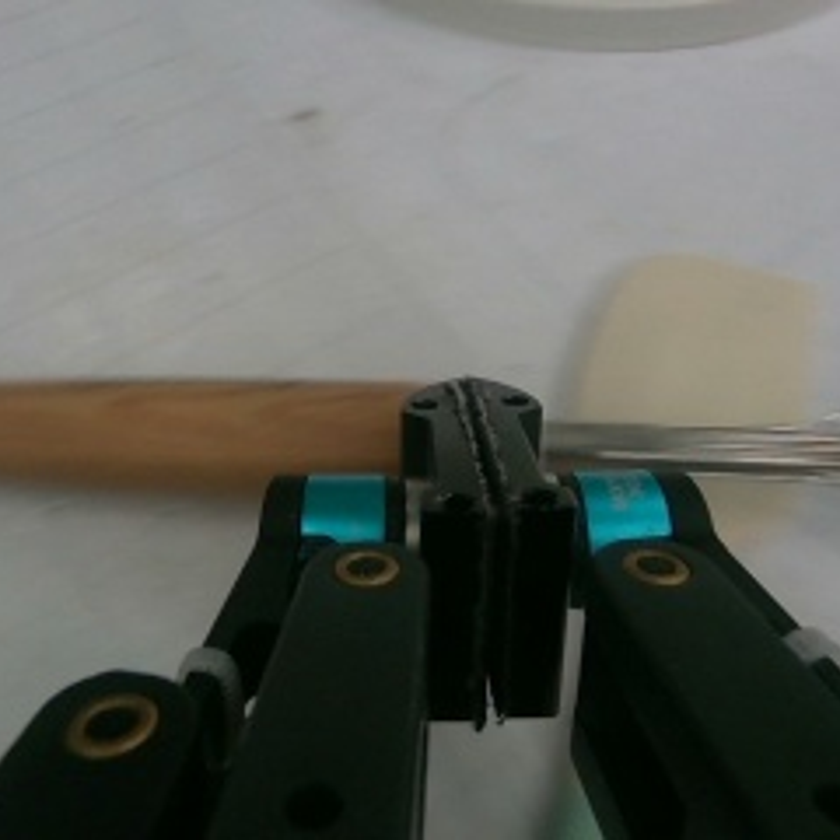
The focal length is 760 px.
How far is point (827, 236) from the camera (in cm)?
16.2
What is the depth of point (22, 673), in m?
0.118
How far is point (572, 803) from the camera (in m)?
0.107
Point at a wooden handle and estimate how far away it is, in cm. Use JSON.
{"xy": [169, 435], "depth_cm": 12.2}
